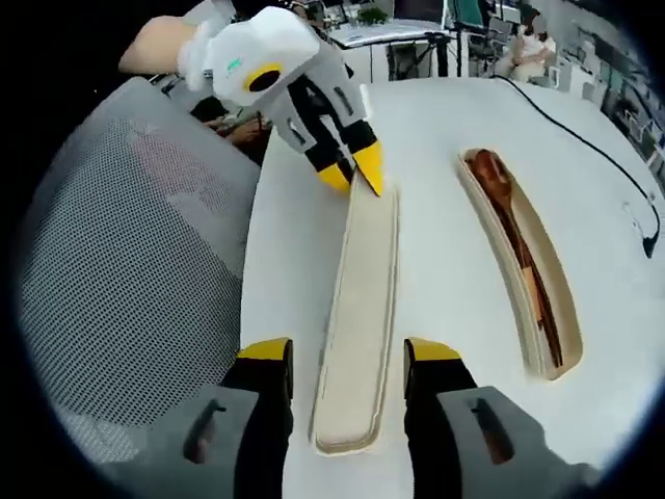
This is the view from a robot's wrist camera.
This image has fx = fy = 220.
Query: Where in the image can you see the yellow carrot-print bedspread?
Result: I'd need a view that shows the yellow carrot-print bedspread, and this one doesn't.
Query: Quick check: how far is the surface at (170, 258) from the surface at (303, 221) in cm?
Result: ~14.6 cm
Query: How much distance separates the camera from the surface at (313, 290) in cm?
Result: ~18.6 cm
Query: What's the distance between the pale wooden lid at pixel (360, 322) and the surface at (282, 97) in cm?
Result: ~18.1 cm
